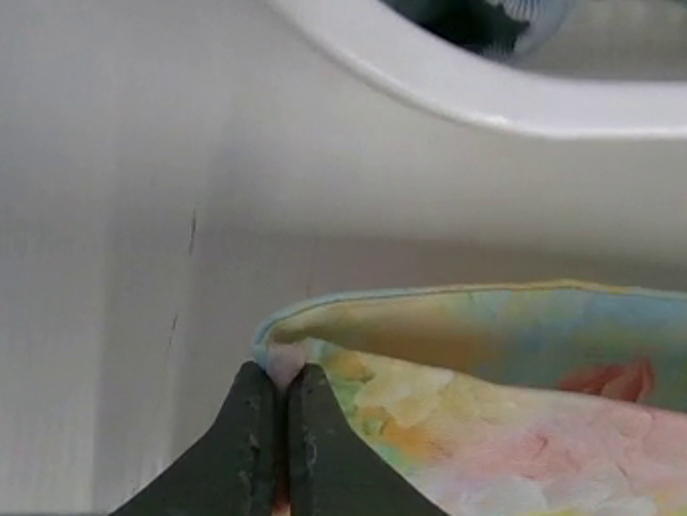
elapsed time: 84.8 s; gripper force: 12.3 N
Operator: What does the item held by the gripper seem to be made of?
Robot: Fabric
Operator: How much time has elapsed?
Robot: The elapsed time is 84.8 s.
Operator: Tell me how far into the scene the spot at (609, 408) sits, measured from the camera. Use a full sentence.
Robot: The spot at (609, 408) lies at roughly 6.4 in from the camera.
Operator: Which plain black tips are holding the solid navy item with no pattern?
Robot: The gripper's, but the item is multicoloured and floral-looking, not solid navy.
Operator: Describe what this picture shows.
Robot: A dark two-fingered gripper pinches the corner of a pastel, floral-looking cloth above a pale surface, with part of a white rounded rim at the top right.
